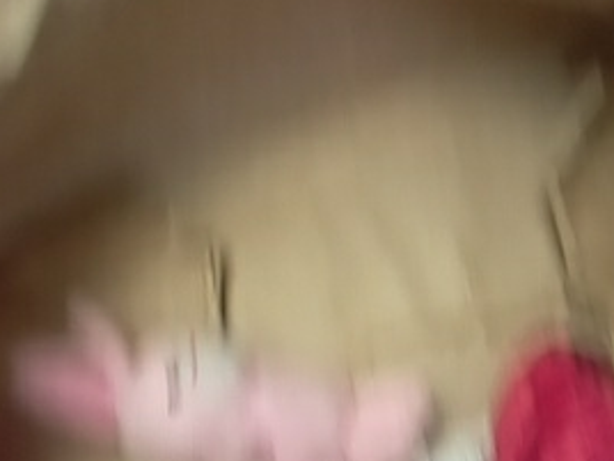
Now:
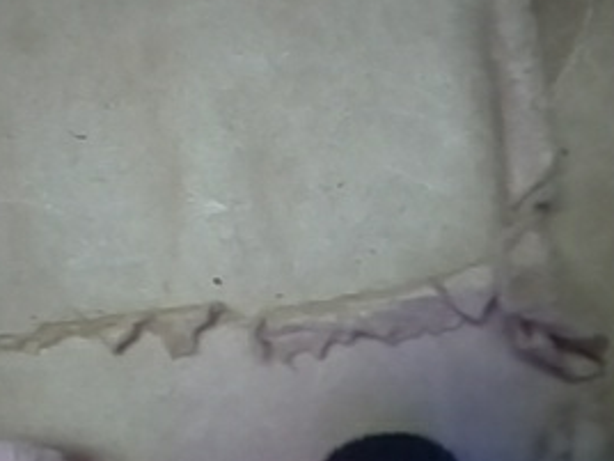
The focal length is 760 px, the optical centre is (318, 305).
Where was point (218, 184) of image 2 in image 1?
[461, 276]
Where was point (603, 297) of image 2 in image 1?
[606, 298]
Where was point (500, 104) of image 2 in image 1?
[557, 235]
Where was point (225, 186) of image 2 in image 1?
[464, 276]
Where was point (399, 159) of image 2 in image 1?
[524, 259]
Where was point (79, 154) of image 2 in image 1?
[409, 271]
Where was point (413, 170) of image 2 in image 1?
[530, 262]
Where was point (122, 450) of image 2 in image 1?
[441, 375]
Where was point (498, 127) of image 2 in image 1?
[558, 243]
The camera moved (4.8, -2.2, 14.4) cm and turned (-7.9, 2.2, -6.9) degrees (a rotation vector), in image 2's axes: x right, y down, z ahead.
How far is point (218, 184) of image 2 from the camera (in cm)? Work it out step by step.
Same point in image 1: (461, 276)
Lens distortion: small
With the camera's turn undone = (461, 276) rotated by (7.9, -2.2, 6.9) degrees = (442, 187)
Parallax in x = 442 - 218 = 224 px
Pixels from centre = 442 - 318 = 124 px
Depth = (focal length * move right - pixels from centre * move ahead) / parallax = (760 * 4.8 - 124 * 14.4) / 224 = (3648 - 1785.6) / 224 = 1862.4 / 224 = 8.3 cm
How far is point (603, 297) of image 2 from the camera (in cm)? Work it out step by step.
Same point in image 1: (606, 298)
Lens distortion: small
With the camera's turn undone = (606, 298) rotated by (7.9, -2.2, 6.9) degrees = (580, 226)
Parallax in y = 226 - 297 = -71 px
Pixels from centre = 226 - 305 = -79 px
Depth = (focal length * move down - pixels from centre * move ahead) / parallax = (760 * (-2.2) - (-79) * 14.4) / (-71) = (-1672 - (-1137.6)) / (-71) = -534.4 / (-71) = 7.5 cm
